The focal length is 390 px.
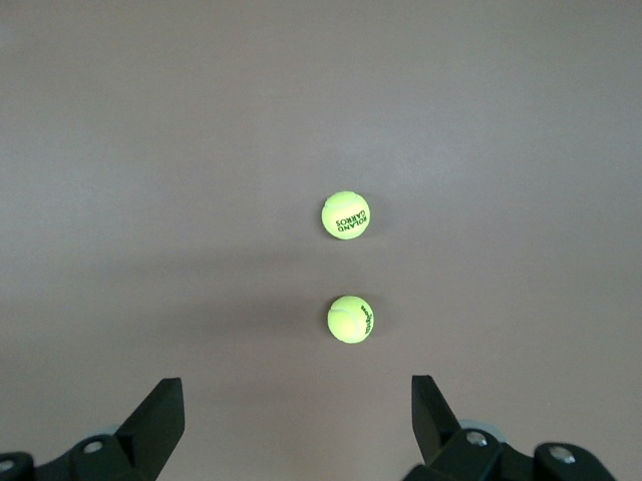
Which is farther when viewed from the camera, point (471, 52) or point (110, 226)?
point (110, 226)

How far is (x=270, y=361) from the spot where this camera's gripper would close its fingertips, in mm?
474

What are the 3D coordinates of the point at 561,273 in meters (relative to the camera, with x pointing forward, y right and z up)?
(0.582, 0.359, -0.047)

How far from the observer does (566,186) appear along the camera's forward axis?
56.7 centimetres

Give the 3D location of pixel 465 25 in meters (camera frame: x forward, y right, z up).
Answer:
(0.546, 0.202, 0.308)

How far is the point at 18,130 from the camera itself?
0.584 m

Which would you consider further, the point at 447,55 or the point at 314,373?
the point at 314,373

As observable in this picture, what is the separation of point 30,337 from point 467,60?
80.1cm

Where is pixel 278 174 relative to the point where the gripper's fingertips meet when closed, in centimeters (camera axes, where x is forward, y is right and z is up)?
(41.6, -5.6, 16.0)

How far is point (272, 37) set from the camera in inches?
21.93

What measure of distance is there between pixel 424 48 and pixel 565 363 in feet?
1.713

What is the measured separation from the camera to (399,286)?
23.36 inches

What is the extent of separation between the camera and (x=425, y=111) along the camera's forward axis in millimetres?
562

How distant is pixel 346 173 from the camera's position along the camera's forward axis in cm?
57.6

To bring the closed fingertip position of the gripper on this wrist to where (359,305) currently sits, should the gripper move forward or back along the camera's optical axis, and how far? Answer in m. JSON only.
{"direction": "forward", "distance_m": 0.392}

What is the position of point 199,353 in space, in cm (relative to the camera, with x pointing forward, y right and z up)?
(61.6, -19.8, -17.7)

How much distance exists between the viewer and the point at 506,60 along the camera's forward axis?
54.9 cm

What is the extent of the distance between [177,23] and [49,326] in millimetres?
512

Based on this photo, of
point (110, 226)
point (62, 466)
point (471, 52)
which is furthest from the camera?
point (110, 226)

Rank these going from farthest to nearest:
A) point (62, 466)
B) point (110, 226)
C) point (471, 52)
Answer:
point (110, 226), point (471, 52), point (62, 466)

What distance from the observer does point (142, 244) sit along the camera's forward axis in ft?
1.963

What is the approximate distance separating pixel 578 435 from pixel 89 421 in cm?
79.2

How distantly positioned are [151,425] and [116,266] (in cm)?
55.2

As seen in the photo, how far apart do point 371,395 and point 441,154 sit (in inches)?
15.26

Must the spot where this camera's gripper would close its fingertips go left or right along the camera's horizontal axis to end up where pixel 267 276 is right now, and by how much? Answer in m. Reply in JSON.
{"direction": "left", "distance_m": 0.075}

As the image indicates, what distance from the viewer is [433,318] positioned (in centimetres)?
59.7
